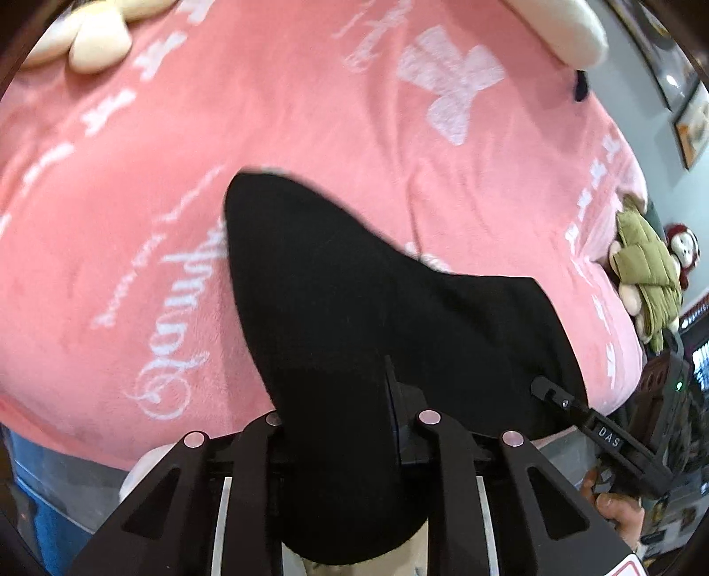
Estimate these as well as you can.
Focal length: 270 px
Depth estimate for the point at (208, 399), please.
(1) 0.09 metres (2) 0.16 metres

2

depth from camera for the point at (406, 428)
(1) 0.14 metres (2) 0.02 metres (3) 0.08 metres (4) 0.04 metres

3

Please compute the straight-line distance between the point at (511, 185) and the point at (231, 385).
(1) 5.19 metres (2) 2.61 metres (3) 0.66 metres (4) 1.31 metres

3

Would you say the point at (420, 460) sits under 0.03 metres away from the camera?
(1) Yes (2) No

2

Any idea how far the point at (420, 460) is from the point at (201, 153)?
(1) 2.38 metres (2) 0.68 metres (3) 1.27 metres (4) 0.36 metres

4

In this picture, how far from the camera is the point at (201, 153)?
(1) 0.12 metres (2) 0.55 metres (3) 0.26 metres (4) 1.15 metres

3

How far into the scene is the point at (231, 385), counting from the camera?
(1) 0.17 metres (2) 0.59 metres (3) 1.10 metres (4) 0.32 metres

1

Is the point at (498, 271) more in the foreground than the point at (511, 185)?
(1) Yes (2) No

1

